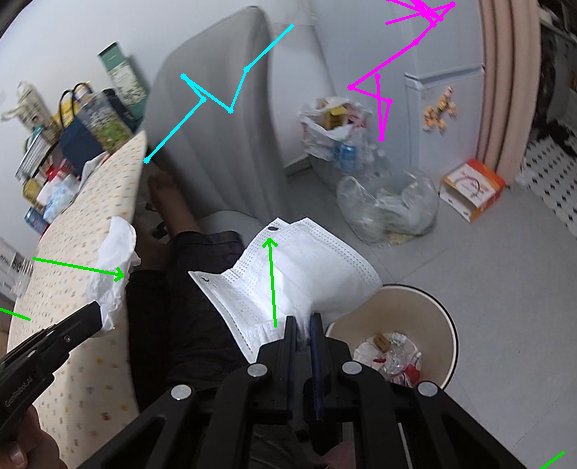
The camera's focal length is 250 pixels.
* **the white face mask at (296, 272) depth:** 13 cm.
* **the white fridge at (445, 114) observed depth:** 67 cm.
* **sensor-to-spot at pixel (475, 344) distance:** 59 cm.
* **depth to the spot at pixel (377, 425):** 5 cm.
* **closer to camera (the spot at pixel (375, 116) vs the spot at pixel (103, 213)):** The spot at pixel (103, 213).
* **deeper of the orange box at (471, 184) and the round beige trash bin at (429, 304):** The orange box.
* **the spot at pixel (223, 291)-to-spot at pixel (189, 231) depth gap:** 43 cm.
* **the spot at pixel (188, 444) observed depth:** 5 cm.
